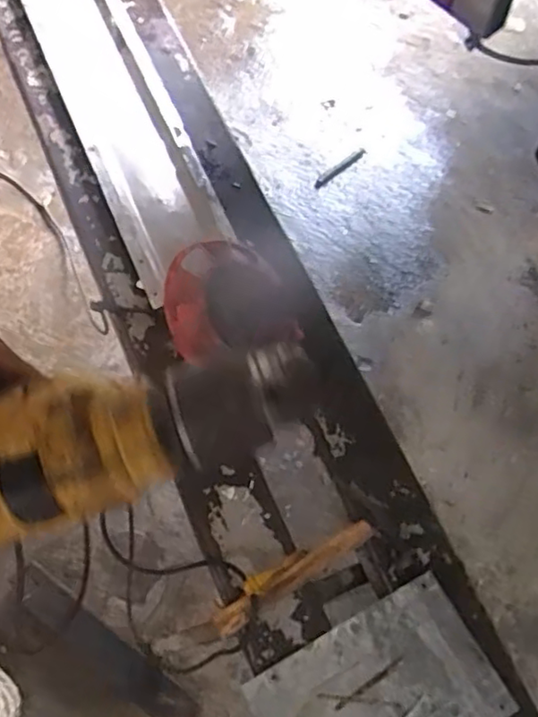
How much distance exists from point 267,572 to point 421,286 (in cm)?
98.8

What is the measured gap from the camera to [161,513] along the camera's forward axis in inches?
48.64

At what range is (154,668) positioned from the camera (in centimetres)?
110.0

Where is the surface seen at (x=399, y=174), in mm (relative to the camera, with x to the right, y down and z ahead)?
(317, -461, 1688)

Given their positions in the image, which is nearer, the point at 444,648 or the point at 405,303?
the point at 444,648

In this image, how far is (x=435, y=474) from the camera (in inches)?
54.04

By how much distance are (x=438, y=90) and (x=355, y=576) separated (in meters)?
1.477

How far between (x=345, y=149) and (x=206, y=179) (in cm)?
85.2

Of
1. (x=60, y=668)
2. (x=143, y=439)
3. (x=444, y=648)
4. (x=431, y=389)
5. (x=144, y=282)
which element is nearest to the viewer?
(x=143, y=439)

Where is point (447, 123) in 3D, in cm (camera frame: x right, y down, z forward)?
(46.0, -62.1, 180.6)

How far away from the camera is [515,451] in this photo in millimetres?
1411

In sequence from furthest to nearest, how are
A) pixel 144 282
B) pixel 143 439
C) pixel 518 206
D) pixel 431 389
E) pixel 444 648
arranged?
pixel 518 206, pixel 431 389, pixel 144 282, pixel 444 648, pixel 143 439

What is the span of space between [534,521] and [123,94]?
3.613 ft

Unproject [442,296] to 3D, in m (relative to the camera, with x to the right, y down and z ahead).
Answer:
(0.396, -0.141, 1.580)

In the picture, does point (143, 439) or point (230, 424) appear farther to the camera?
point (230, 424)

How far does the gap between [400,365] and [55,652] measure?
0.908 metres

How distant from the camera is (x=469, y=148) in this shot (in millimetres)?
1782

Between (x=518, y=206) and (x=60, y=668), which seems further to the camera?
(x=518, y=206)

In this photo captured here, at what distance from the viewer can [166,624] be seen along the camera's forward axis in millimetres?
1156

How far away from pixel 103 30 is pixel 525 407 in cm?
112.0

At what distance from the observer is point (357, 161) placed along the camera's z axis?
166.2cm

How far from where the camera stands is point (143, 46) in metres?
1.021

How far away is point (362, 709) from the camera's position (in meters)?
0.696
